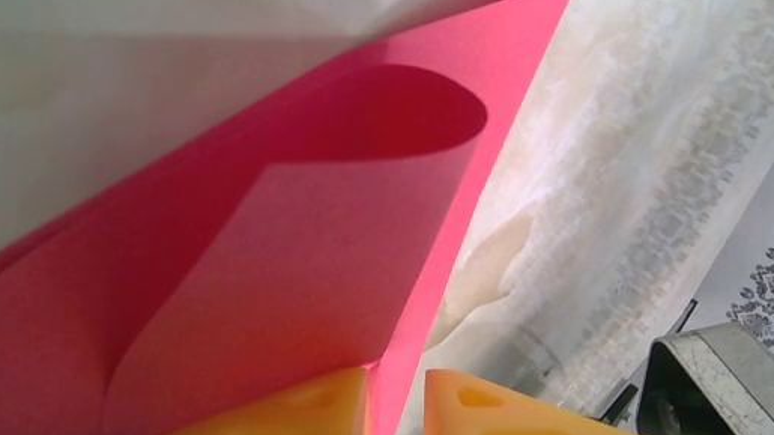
* **the paper located at (296, 265) separation from fingertips:** 1.6 inches
